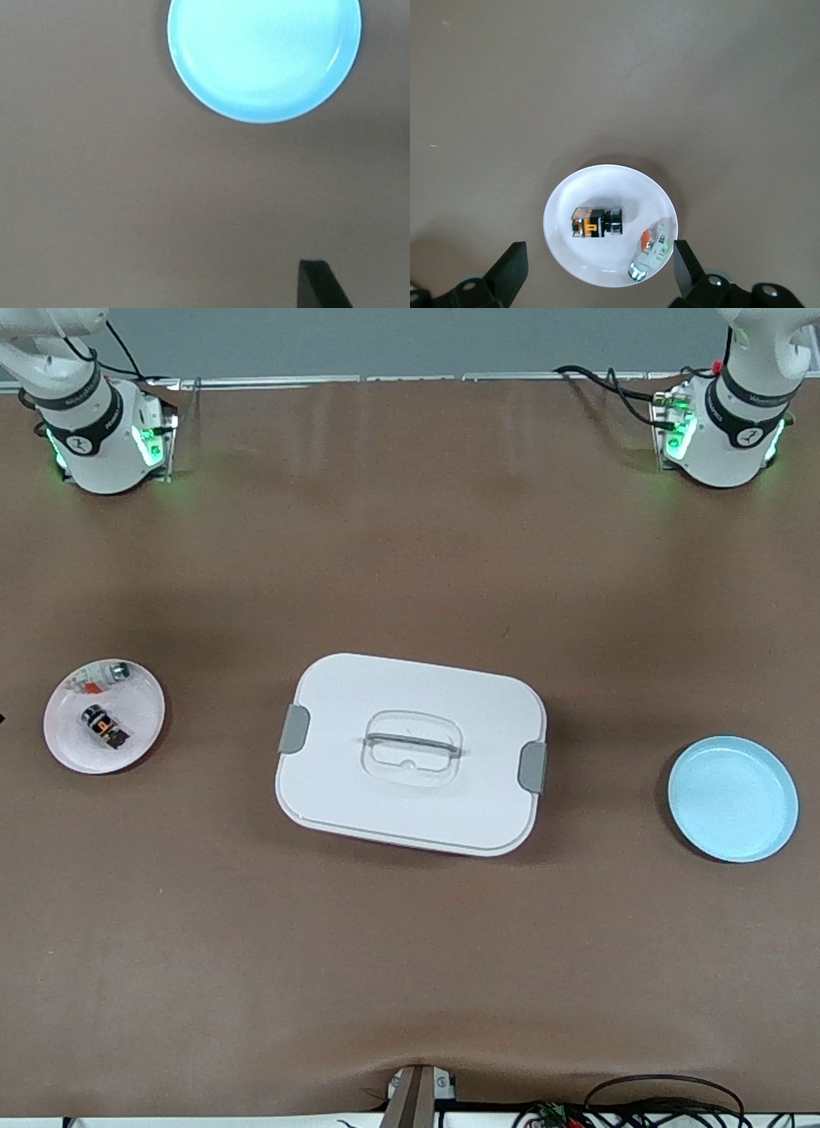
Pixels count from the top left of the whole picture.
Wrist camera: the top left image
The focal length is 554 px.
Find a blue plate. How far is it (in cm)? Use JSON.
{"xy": [265, 26], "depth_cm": 54.3}
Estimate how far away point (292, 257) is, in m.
0.59
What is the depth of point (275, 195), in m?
0.58
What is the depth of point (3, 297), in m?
0.62
